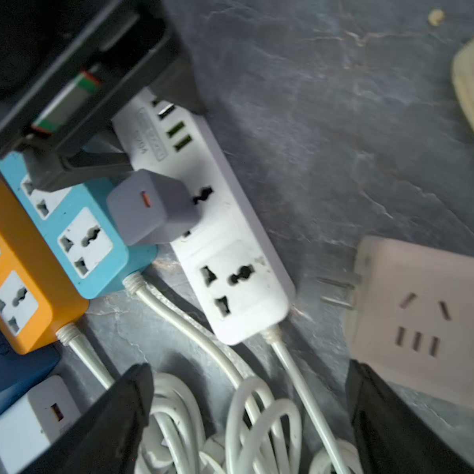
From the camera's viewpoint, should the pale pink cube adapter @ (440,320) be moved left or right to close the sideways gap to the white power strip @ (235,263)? left
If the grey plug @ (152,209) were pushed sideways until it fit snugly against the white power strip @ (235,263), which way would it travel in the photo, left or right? right
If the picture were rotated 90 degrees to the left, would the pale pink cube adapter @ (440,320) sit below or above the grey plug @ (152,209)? above
